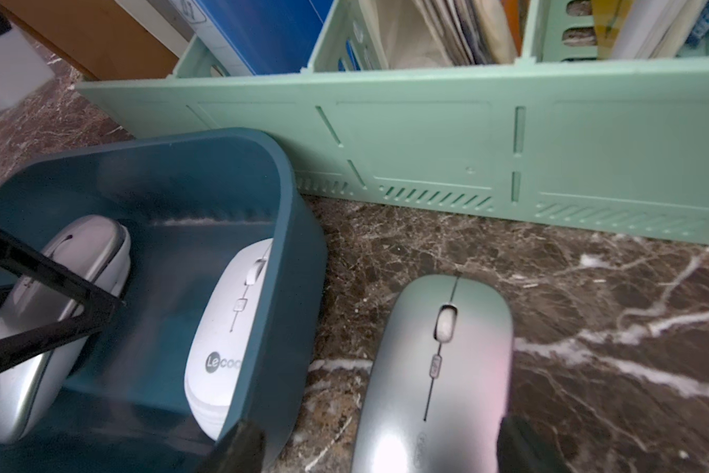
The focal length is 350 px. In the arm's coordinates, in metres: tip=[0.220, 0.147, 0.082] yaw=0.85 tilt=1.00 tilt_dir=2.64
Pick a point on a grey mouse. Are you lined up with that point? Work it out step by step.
Grey mouse: pixel (441, 369)
Going straight down, the gripper lands at: (416, 442)
Offset right in the picture ≈ 0.012 m
Offset up in the picture ≈ 0.024 m
Picture right, in the arm's axes = (cos(yaw), sin(yaw)) = (cos(0.85), sin(0.85)) = (0.660, 0.751)
Picture up, in the arm's axes = (-sin(yaw), cos(yaw)) = (-0.751, 0.660)
Move = offset right · picture right + offset up · picture up = 0.012 · (0.660, 0.751) + 0.024 · (-0.751, 0.660) = (-0.010, 0.025) m
Goal = tip + move = (0.220, 0.147) + (-0.010, 0.025) = (0.210, 0.172) m
Distance to move = √((-0.010)² + 0.025²) = 0.027 m
Lined up (within 0.02 m)? 0.027 ≥ 0.02, so no
